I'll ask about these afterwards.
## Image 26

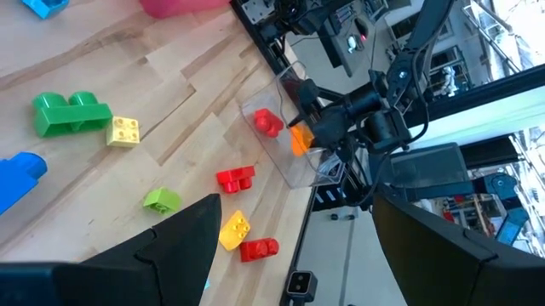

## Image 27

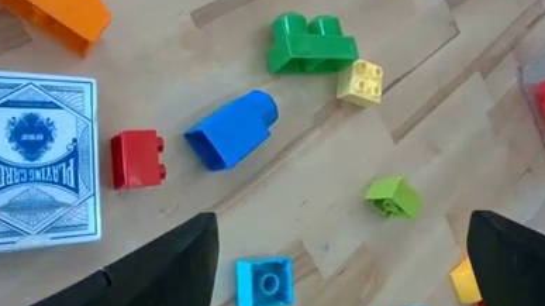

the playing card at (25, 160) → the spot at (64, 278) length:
0.070 m
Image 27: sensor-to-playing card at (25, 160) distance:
0.244 m
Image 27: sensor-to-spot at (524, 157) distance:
0.499 m
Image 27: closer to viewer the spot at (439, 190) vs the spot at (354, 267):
the spot at (354, 267)
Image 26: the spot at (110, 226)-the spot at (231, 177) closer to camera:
the spot at (110, 226)
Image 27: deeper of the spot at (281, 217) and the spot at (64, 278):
the spot at (281, 217)
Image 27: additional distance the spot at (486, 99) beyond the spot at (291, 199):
0.133 m
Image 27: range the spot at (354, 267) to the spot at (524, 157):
0.274 m
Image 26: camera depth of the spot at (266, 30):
0.673 m
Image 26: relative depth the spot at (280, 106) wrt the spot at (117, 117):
0.253 m
